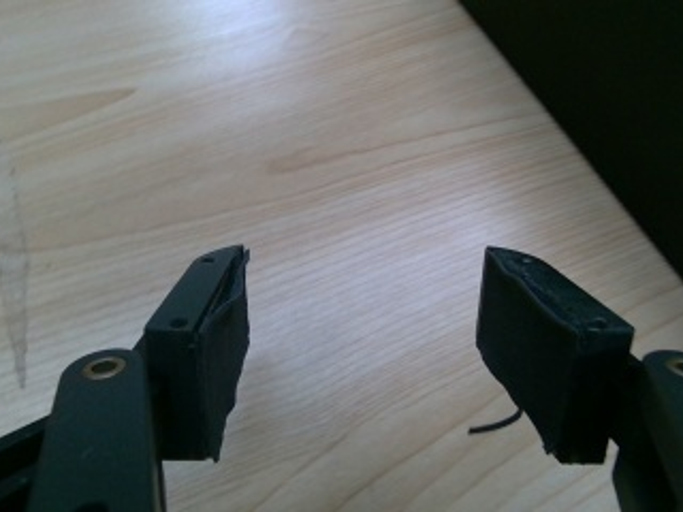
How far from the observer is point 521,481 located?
13.1 centimetres

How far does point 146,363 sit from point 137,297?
0.265 ft

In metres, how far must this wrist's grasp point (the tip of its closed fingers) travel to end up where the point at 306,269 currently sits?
0.04

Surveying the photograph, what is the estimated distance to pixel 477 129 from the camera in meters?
0.18

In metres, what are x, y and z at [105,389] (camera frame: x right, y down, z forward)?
(-0.032, 0.018, 0.062)

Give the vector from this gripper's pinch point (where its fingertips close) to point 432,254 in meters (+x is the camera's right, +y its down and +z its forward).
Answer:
(0.025, -0.008, 0.045)

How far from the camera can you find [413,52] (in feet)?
0.66

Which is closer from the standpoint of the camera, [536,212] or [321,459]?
[321,459]

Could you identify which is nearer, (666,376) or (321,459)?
(666,376)

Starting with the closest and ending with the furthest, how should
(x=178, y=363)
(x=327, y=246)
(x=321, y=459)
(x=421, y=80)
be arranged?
(x=178, y=363), (x=321, y=459), (x=327, y=246), (x=421, y=80)

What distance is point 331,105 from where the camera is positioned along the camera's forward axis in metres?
0.18

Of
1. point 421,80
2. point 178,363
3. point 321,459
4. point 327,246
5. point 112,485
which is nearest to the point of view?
point 112,485

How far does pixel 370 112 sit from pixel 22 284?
13.6 cm

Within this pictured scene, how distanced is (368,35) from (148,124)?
0.10 m

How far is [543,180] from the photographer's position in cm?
17.8

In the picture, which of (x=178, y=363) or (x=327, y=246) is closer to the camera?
(x=178, y=363)

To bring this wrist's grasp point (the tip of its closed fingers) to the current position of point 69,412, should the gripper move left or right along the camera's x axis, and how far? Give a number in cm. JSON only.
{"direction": "left", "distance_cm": 4.0}

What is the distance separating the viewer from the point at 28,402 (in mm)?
126

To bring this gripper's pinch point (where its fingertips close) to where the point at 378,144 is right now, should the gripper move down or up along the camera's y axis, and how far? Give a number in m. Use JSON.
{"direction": "up", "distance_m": 0.050}

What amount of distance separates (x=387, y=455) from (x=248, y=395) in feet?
0.14

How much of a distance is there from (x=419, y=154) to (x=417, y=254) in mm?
42

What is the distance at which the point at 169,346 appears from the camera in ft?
0.23

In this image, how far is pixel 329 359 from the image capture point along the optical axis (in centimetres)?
14.0

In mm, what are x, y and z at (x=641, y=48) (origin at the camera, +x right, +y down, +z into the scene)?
(95, -66, 149)

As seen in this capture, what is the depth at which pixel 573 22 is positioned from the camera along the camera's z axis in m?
0.17

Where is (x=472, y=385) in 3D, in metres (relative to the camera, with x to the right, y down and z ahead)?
(0.039, 0.039, 0.141)

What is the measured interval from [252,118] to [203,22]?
0.186 ft
